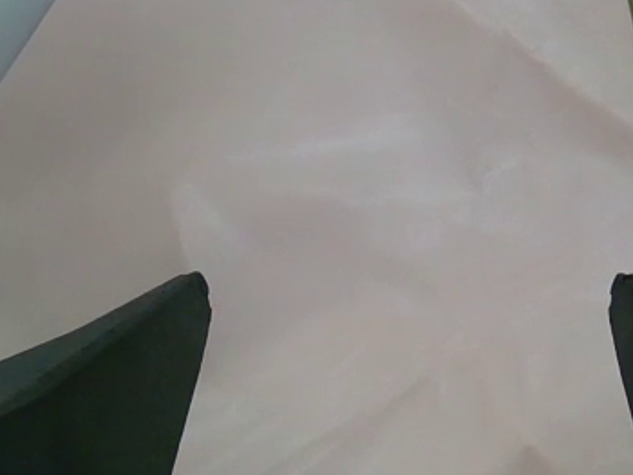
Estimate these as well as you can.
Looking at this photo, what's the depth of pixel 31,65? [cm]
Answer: It's about 30.0 cm away.
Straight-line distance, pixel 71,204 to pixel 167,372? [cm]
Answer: About 20.1 cm apart.
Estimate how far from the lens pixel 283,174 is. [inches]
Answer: Looks like 12.6 in.
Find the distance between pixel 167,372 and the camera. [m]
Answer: 0.131 m.
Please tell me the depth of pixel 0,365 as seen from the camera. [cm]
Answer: I'd estimate 10.3 cm.
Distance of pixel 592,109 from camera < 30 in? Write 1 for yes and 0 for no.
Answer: 1
